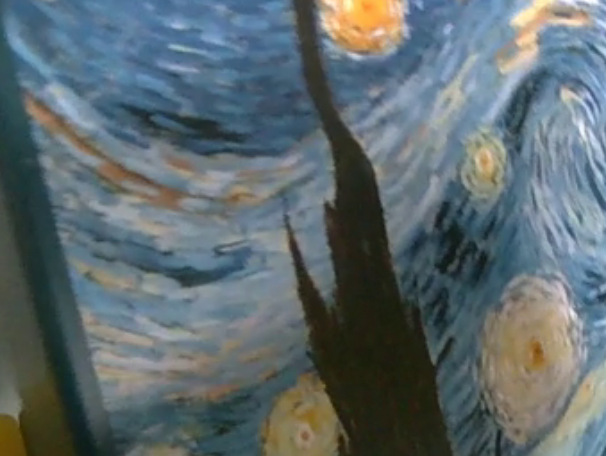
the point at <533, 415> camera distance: 4.0 inches
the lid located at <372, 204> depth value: 3.3 inches
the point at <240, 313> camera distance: 3.0 inches
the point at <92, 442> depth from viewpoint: 2.7 inches
